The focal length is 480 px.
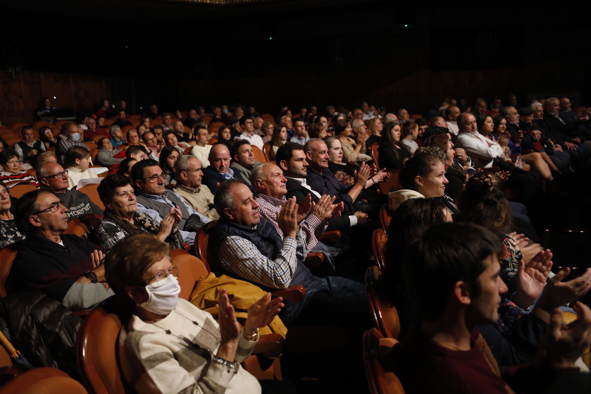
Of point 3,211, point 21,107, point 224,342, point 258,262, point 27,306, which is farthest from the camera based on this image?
point 21,107

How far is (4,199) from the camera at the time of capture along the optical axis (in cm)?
289

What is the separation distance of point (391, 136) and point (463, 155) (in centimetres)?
91

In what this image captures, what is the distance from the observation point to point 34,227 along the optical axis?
221cm

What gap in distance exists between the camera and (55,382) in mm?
1208

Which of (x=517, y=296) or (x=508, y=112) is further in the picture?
(x=508, y=112)

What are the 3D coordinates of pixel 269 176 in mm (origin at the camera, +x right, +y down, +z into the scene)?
(-158, -126, 2893)

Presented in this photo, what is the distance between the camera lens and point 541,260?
177 centimetres

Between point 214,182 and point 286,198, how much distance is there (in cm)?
104

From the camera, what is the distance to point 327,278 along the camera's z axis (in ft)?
8.18

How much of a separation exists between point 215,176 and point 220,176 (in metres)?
0.06

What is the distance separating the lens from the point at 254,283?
2123 mm

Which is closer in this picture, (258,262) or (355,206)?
(258,262)

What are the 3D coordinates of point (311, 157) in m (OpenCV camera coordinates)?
(0.13, -0.32, 3.96)

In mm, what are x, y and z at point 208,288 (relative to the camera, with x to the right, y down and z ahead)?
(-349, 369, 1937)

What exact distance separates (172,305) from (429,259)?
0.81 m

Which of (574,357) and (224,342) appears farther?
(224,342)

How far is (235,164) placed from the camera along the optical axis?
458 centimetres

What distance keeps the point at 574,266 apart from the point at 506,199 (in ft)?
3.65

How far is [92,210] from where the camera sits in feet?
10.9

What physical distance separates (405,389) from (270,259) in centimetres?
116

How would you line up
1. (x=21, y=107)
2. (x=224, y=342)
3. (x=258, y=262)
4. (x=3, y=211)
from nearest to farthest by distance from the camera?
(x=224, y=342) < (x=258, y=262) < (x=3, y=211) < (x=21, y=107)

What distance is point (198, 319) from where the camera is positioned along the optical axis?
1607mm
